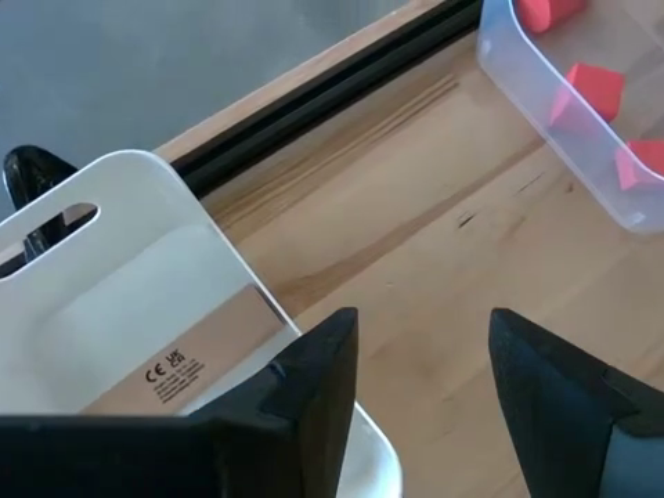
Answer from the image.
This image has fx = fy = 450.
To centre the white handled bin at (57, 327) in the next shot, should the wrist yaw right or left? left
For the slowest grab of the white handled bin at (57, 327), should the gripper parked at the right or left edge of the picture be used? right
